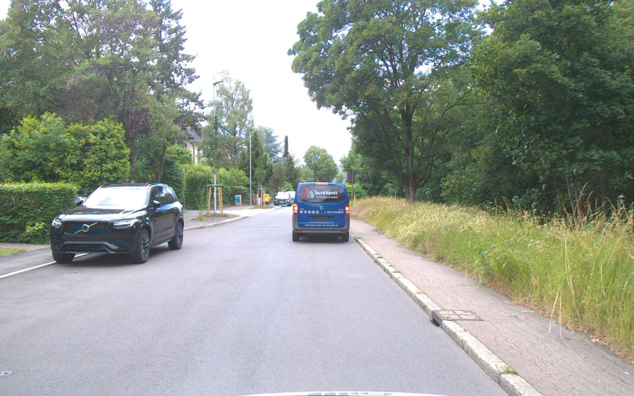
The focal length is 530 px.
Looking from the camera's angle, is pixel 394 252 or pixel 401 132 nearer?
pixel 394 252

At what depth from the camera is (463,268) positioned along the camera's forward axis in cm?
1046

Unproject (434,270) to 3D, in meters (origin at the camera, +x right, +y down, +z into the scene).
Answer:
(2.13, 1.38, 10.16)

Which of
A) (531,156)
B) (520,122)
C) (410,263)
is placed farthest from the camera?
(531,156)

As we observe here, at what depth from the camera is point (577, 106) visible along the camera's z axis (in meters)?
16.7

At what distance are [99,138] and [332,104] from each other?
1565cm

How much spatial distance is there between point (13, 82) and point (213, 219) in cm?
1168

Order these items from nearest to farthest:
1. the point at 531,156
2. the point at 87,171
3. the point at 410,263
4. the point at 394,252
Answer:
the point at 410,263, the point at 394,252, the point at 531,156, the point at 87,171

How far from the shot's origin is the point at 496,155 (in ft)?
86.2

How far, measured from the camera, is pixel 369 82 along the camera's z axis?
33.6 meters

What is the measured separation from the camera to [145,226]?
12150 millimetres

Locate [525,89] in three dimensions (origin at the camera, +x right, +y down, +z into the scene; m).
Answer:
(6.24, -3.07, 16.31)

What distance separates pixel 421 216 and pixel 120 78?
59.1 feet

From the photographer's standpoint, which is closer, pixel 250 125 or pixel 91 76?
pixel 91 76

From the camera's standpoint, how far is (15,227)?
15.7 m

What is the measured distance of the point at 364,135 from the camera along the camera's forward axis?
37352mm

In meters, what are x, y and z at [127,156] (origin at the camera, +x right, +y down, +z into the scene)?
(-9.08, -1.69, 24.89)

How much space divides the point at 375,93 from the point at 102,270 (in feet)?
82.1

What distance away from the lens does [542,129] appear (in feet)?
65.6

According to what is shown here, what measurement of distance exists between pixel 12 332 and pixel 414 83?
1122 inches

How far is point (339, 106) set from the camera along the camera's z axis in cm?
3774

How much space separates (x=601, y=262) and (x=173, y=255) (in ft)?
33.2
